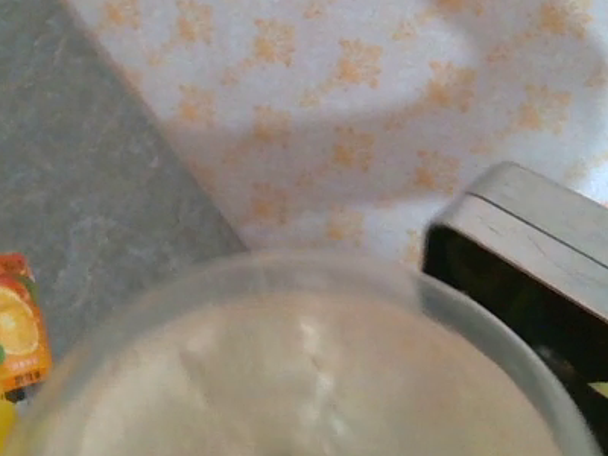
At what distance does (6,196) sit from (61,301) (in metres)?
0.095

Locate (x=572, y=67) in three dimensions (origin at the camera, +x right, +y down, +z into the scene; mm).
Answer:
(249, -149, 551)

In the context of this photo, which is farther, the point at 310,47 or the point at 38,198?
the point at 310,47

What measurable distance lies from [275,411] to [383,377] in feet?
0.046

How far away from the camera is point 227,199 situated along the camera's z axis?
2.345 ft

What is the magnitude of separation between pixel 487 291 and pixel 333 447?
59 millimetres

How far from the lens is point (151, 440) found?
7.0 centimetres

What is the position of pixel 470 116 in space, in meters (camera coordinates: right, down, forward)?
(0.167, -0.113, 0.599)

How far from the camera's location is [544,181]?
0.116 m

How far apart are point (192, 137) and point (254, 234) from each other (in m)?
0.138

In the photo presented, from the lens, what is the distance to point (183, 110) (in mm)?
693

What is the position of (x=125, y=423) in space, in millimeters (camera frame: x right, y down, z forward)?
(-21, 23, 71)

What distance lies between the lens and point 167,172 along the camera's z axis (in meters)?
0.643

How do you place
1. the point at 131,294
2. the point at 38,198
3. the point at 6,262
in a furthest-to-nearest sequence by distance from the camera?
the point at 131,294 → the point at 38,198 → the point at 6,262

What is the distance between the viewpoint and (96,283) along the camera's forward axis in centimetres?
50.1

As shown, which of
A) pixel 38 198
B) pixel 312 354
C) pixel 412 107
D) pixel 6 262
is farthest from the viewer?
pixel 412 107

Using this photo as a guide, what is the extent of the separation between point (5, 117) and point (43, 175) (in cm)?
6.0

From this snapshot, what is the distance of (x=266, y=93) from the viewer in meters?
0.654

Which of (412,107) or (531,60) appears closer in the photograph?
(531,60)

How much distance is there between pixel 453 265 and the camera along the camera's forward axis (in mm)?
121

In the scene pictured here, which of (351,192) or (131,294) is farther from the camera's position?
(351,192)

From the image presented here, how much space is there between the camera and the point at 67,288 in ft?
1.561

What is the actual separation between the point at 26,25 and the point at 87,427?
605 mm
